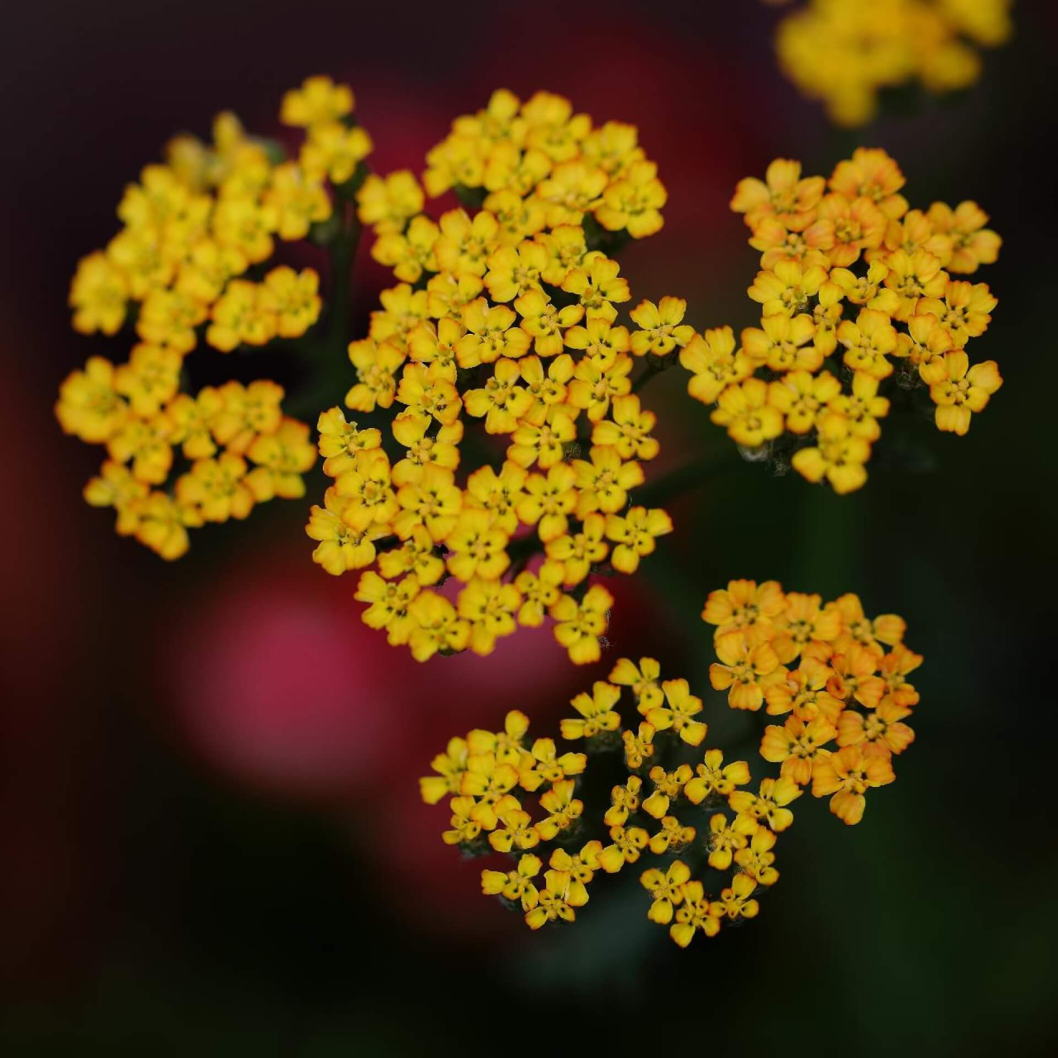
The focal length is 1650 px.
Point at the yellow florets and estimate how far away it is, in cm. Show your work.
Pixel: (502, 383)
Edges: (460, 649), (545, 95)
Apparent span = sqrt((545 - 460)**2 + (649 - 95)**2) = 560 px
Physical span ~ 4.2 cm
Depth = focal length * physical span / apparent span = 1650 * 4.2 / 560 = 12.4 cm
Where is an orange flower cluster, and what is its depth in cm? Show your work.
Pixel: (678, 767)
Edges: (467, 852), (919, 657)
Apparent span = sqrt((919 - 467)**2 + (852 - 657)**2) = 492 px
Physical span ~ 3.7 cm
Depth = focal length * physical span / apparent span = 1650 * 3.7 / 492 = 12.4 cm
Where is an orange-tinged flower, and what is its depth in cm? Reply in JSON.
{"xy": [780, 196], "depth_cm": 13.0}
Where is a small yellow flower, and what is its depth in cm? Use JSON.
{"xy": [91, 402], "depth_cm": 13.1}
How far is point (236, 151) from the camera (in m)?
0.14
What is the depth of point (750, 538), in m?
0.18
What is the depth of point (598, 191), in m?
0.13
